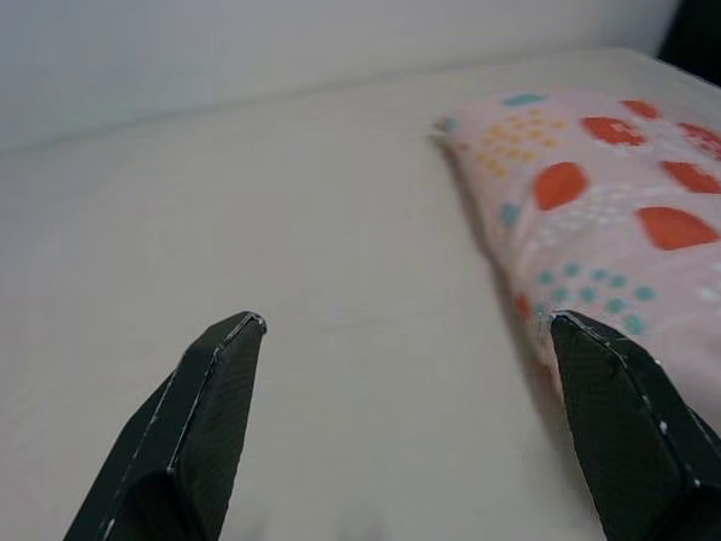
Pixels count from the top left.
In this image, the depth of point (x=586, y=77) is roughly 36 inches.
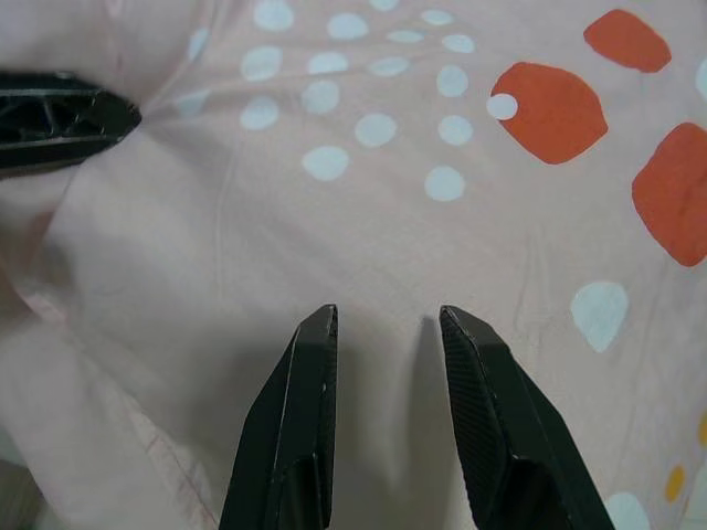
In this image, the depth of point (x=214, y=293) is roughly 5 inches.
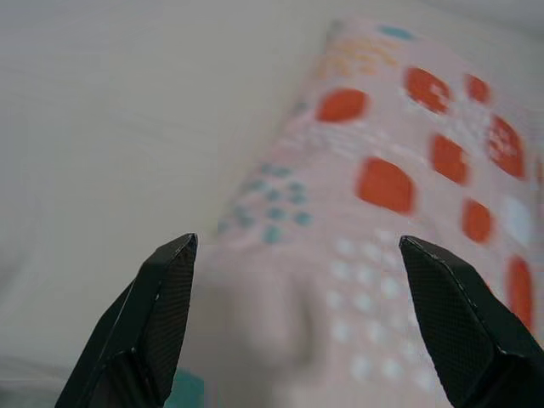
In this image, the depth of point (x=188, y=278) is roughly 4 inches.
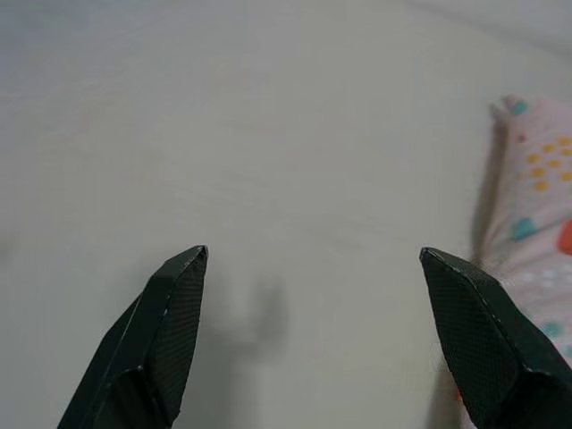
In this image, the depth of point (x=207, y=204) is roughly 16 inches.
